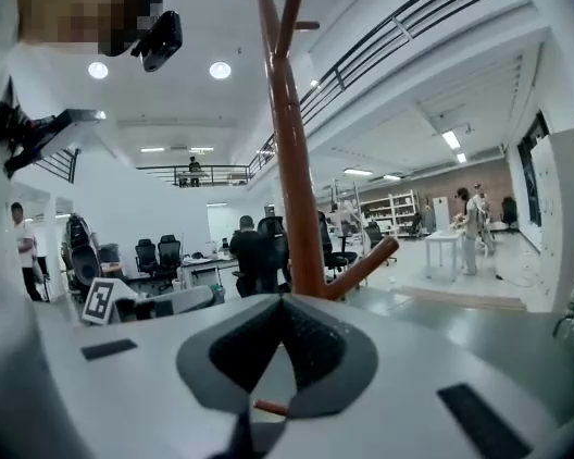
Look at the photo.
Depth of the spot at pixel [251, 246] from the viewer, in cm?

about 173.0cm

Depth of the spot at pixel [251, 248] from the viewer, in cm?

about 172.9cm

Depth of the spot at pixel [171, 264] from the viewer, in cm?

about 320.2cm

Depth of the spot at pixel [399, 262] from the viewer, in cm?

about 371.0cm

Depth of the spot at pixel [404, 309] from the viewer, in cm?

about 157.5cm

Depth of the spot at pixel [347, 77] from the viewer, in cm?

about 200.3cm

